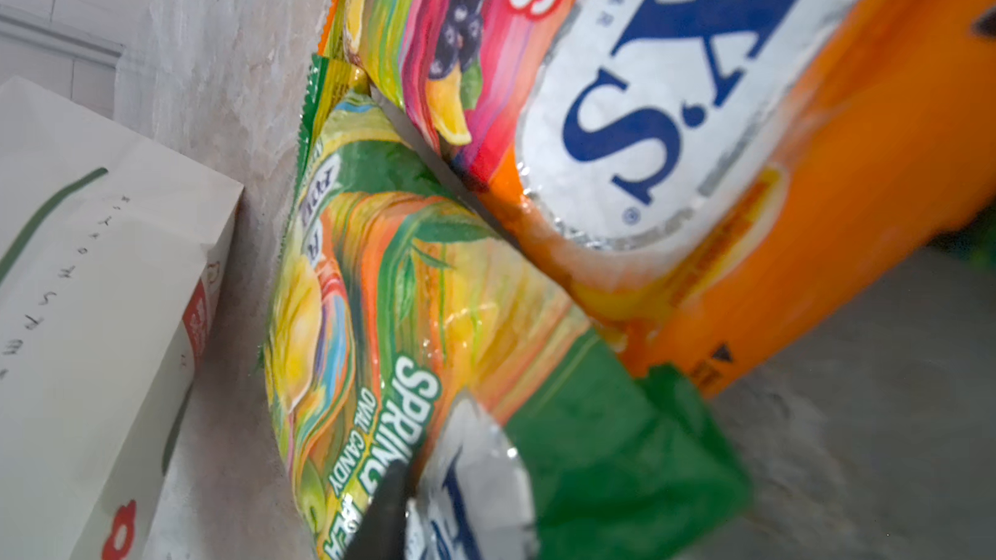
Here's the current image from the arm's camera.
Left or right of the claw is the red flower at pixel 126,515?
My answer: left.
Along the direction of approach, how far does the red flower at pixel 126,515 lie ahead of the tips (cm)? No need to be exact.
Estimated 3 cm.
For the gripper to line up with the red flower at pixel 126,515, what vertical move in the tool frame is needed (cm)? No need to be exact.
That's 6 cm down, gripper frame.
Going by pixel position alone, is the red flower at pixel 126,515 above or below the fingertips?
The red flower at pixel 126,515 appears below the fingertips in the image.
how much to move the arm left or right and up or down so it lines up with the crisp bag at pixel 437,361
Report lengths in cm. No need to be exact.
Needs 0 cm left and 3 cm up to point at the crisp bag at pixel 437,361.
